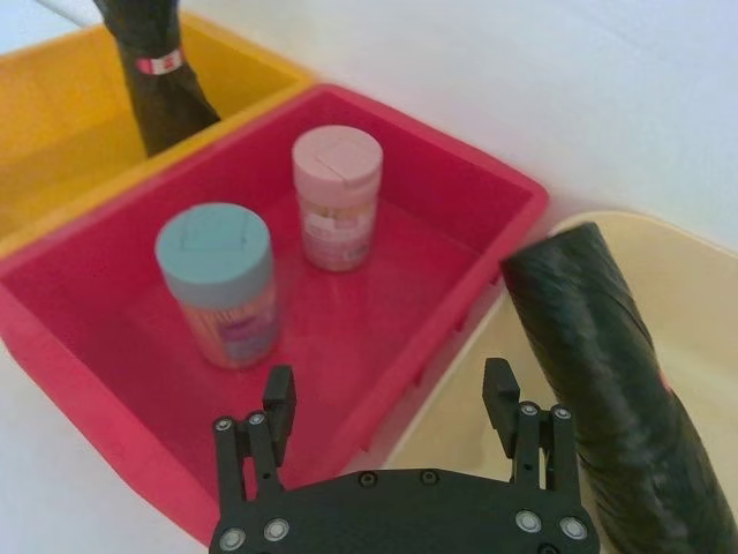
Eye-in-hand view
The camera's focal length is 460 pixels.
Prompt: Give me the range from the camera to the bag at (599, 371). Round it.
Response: 17 cm.

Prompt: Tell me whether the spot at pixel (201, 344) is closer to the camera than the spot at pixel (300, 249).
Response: Yes.

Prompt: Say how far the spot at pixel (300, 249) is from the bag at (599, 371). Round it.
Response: 20 cm.

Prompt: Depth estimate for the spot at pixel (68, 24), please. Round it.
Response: 47 cm.

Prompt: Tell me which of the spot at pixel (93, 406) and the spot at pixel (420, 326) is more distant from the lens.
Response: The spot at pixel (420, 326).

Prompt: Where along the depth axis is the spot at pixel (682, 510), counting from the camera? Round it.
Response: 16 cm.

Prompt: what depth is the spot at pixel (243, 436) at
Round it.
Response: 15 cm.

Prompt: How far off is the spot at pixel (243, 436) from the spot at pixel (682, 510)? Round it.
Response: 15 cm.

